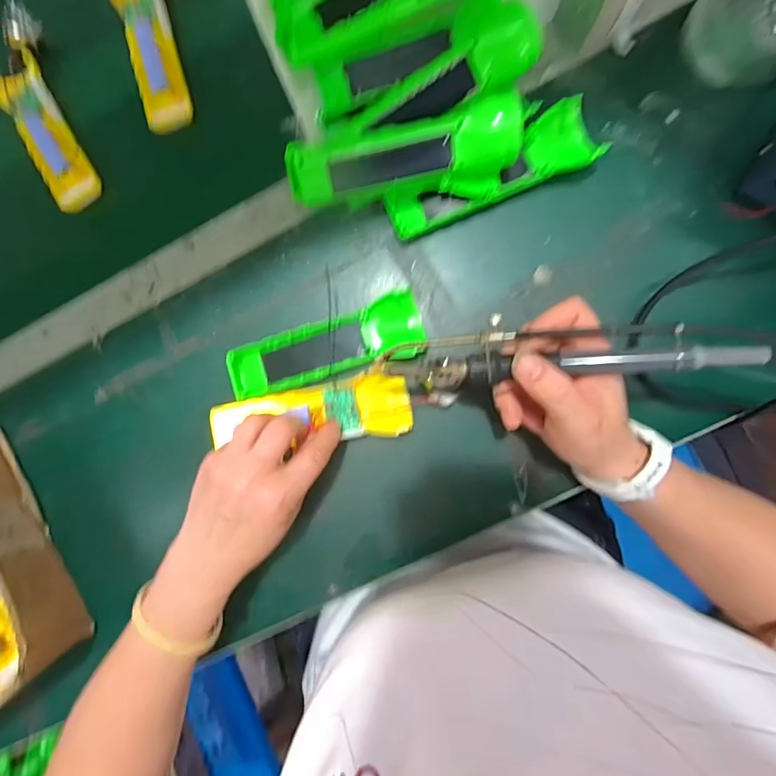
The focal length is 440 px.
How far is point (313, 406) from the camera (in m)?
0.344
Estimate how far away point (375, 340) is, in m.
0.355
